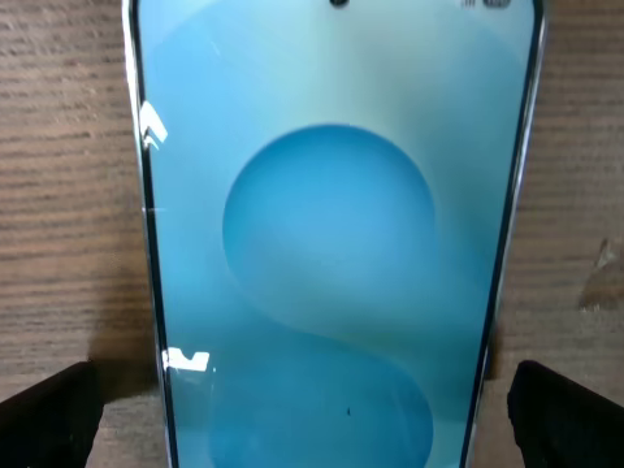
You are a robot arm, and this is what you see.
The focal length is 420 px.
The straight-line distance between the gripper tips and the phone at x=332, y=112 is 0.06 meters.
